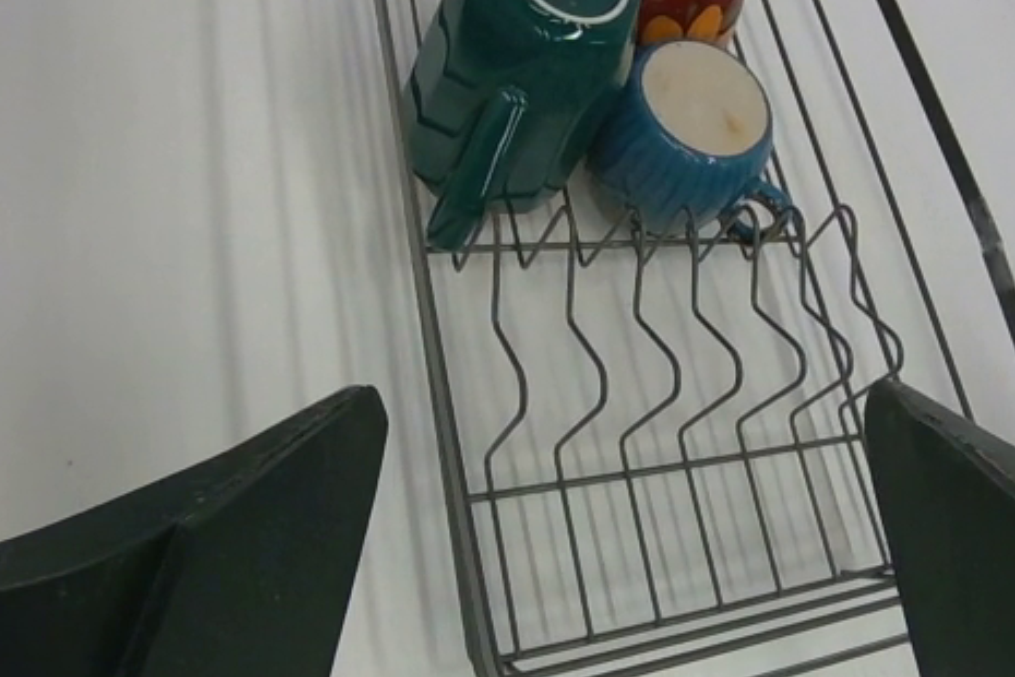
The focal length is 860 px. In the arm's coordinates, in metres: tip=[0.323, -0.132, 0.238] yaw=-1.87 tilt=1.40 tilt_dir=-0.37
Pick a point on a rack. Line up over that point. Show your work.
Rack: at (664, 525)
Going straight down, the gripper lands at: (403, 602)
Gap right in the image ≈ 0.111 m
Gap up in the image ≈ 0.041 m
Image right, in the arm's axes = (cos(yaw), sin(yaw)) = (cos(-1.87), sin(-1.87)) = (-0.295, -0.956)
Image up, in the arm's axes = (-sin(yaw), cos(yaw)) = (0.956, -0.295)
Move = gap right * image right + gap up * image up = 0.111 * (-0.295, -0.956) + 0.041 * (0.956, -0.295) = (0.006, -0.118) m
New position = tip + move = (0.323, -0.132) + (0.006, -0.118) = (0.329, -0.250) m
Distance to move = sqrt(0.006^2 + (-0.118)^2) = 0.118 m
Lined up before moving (within 0.02 m)? 0.118 >= 0.02, so no
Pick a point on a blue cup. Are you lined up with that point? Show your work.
Blue cup: at (684, 143)
Going straight down, the gripper lands at: (403, 602)
Gap right in the image ≈ 0.079 m
Gap up in the image ≈ 0.180 m
Image right, in the arm's axes = (cos(yaw), sin(yaw)) = (cos(-1.87), sin(-1.87)) = (-0.295, -0.956)
Image up, in the arm's axes = (-sin(yaw), cos(yaw)) = (0.956, -0.295)
Move = gap right * image right + gap up * image up = 0.079 * (-0.295, -0.956) + 0.180 * (0.956, -0.295) = (0.149, -0.129) m
New position = tip + move = (0.323, -0.132) + (0.149, -0.129) = (0.472, -0.261) m
Distance to move = sqrt(0.149^2 + (-0.129)^2) = 0.197 m
Lined up (within 0.02 m)? 0.197 >= 0.02, so no
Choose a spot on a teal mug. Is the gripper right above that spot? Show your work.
Teal mug: at (524, 55)
Going straight down, the gripper lands at: (403, 602)
Gap right in the image ≈ -0.001 m
Gap up in the image ≈ 0.167 m
Image right, in the arm's axes = (cos(yaw), sin(yaw)) = (cos(-1.87), sin(-1.87)) = (-0.295, -0.956)
Image up, in the arm's axes = (-sin(yaw), cos(yaw)) = (0.956, -0.295)
Move = gap right * image right + gap up * image up = -0.001 * (-0.295, -0.956) + 0.167 * (0.956, -0.295) = (0.160, -0.048) m
New position = tip + move = (0.323, -0.132) + (0.160, -0.048) = (0.483, -0.180) m
Distance to move = sqrt(0.160^2 + (-0.048)^2) = 0.167 m
Lined up (within 0.02 m)? 0.167 >= 0.02, so no
